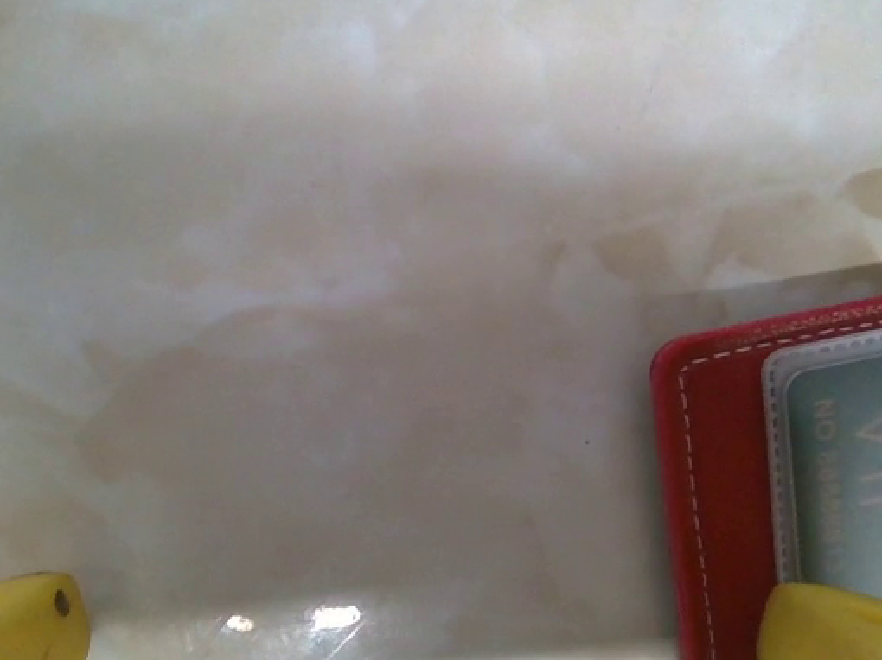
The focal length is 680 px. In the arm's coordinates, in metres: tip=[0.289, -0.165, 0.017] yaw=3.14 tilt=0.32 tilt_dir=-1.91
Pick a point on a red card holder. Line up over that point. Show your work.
Red card holder: pixel (708, 389)
Where the gripper would land: (419, 593)
Gap right in the image ≈ 0.038 m
Gap up in the image ≈ 0.032 m
Image right, in the arm's axes = (cos(yaw), sin(yaw)) = (cos(3.14), sin(3.14)) = (-1.000, 0.002)
Image up, in the arm's axes = (-sin(yaw), cos(yaw)) = (-0.002, -1.000)
Move = gap right × image right + gap up × image up = 0.038 × (-1.000, 0.002) + 0.032 × (-0.002, -1.000) = (-0.038, -0.032) m
Goal = tip + move = (0.289, -0.165) + (-0.038, -0.032) = (0.251, -0.197) m
Distance to move = √((-0.038)² + (-0.032)²) = 0.050 m
Lined up before the move (within 0.02 m)? 0.050 ≥ 0.02, so no
